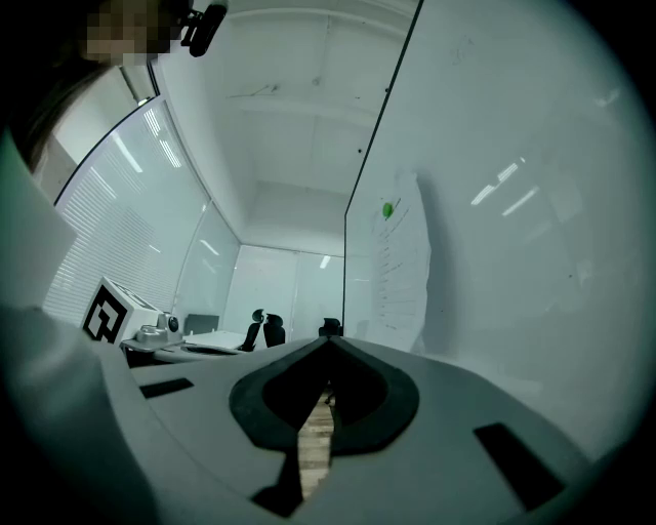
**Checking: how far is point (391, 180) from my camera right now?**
1.0ft

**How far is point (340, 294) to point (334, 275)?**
1.2ft

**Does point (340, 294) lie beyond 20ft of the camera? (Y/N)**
N

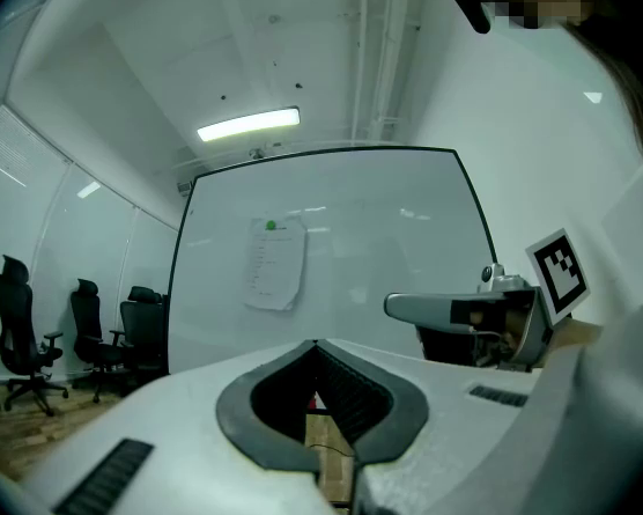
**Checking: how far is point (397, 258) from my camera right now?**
1.6ft

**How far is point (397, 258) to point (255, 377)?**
1.7ft

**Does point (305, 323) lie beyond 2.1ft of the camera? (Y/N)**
N

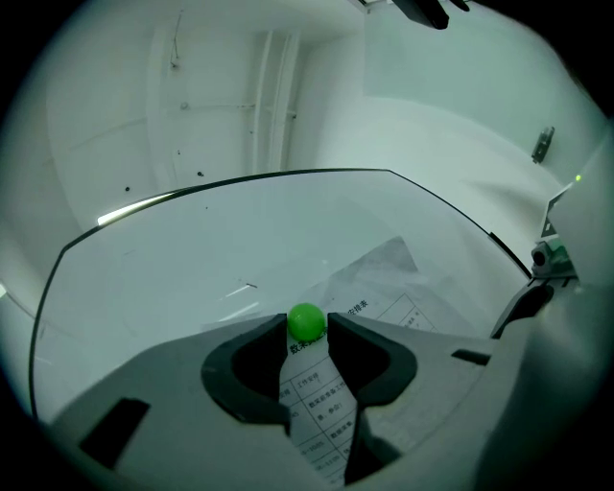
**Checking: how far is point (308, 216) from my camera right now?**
0.7ft

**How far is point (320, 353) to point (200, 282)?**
0.4ft

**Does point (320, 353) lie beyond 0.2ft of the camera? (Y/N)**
Y

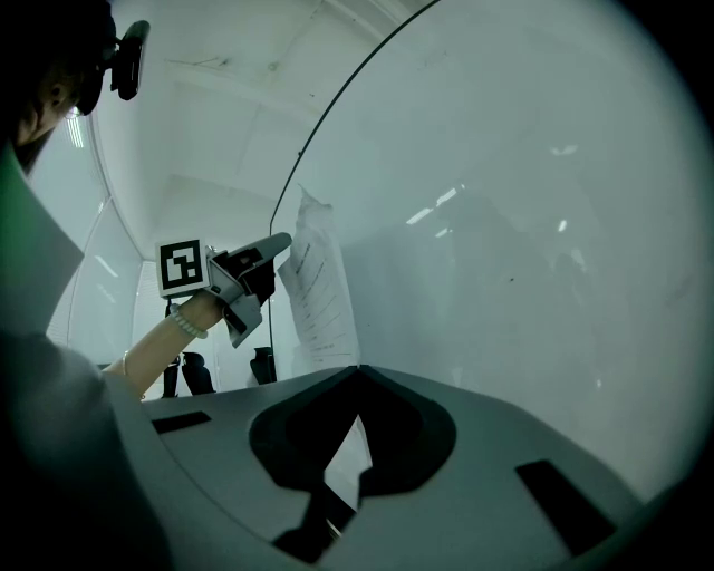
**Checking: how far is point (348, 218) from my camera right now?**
0.7ft

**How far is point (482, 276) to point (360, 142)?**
0.8ft

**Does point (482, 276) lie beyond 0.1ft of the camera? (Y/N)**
Y

